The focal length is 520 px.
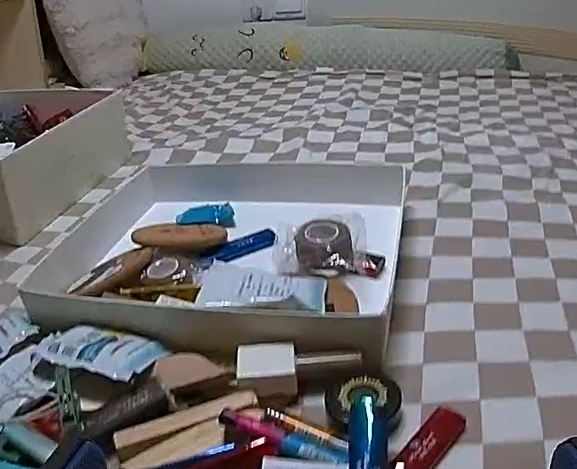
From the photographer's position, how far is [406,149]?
719 millimetres

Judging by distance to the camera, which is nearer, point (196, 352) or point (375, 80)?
point (196, 352)

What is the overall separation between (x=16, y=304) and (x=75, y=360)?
187mm

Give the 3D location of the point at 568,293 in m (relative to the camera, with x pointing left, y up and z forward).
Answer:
(-0.244, -0.047, 0.409)

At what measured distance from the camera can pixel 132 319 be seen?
1.247ft

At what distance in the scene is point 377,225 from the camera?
544 mm

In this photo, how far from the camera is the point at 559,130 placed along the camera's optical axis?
0.762m

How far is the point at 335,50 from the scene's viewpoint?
1168 mm

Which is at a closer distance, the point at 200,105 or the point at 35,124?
the point at 35,124

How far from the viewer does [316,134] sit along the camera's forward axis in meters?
0.784

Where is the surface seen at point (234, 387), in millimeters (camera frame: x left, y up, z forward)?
(38, -103, 346)

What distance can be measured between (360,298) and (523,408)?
0.553 feet

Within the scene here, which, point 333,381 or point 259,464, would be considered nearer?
point 259,464

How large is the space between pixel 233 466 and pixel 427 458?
111 millimetres

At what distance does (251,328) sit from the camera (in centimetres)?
35.6

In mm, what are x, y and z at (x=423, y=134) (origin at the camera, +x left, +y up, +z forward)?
(-200, 153, 763)

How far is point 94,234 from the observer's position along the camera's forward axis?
1.746 ft

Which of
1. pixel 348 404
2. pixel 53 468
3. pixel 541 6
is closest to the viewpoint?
pixel 53 468

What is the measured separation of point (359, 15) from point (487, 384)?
112.5 cm

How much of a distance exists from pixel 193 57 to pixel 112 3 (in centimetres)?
24.8

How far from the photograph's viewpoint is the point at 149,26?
53.74 inches

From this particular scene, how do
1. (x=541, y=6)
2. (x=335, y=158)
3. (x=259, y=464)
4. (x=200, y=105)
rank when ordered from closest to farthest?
(x=259, y=464) → (x=335, y=158) → (x=200, y=105) → (x=541, y=6)

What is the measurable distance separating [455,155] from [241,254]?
35.4 cm
